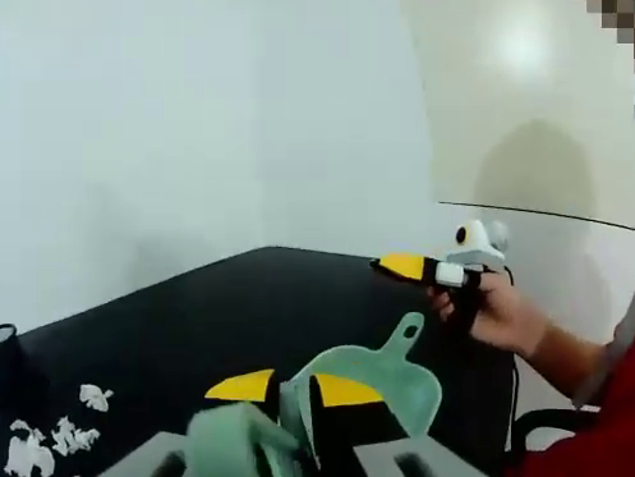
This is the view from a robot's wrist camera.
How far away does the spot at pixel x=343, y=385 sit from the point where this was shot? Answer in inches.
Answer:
~3.7 in
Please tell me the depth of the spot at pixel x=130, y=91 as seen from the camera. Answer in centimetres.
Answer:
~43.9 cm
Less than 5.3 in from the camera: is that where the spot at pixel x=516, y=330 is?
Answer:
no
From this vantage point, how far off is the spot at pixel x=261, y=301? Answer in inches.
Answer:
~18.3 in
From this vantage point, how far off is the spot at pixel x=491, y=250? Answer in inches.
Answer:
~11.4 in
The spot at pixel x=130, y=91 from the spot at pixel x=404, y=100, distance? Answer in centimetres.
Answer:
~63.3 cm
